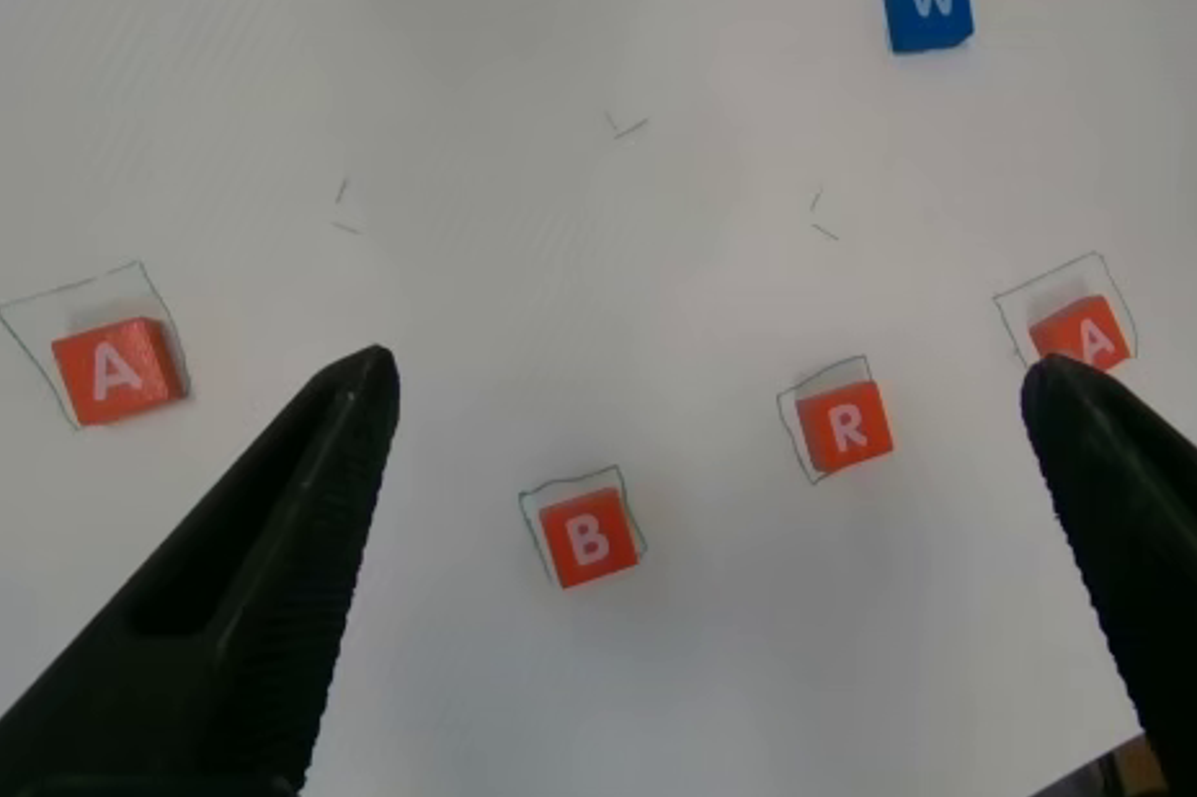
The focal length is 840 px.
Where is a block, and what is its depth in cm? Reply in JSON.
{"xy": [119, 370], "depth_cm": 27.5}
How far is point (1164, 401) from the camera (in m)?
0.37
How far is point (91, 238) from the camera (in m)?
0.29
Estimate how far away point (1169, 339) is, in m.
0.37
